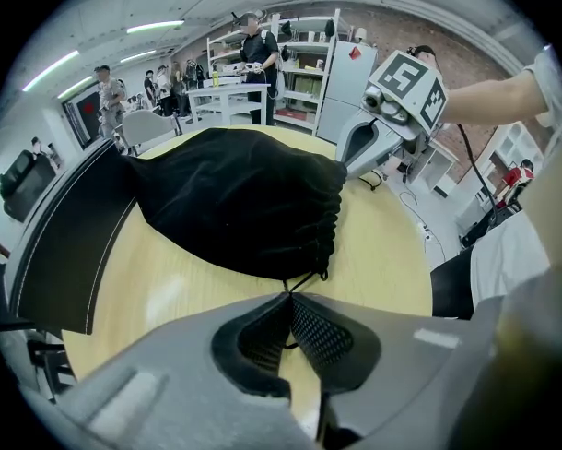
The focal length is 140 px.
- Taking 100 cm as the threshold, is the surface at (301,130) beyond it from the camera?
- Yes
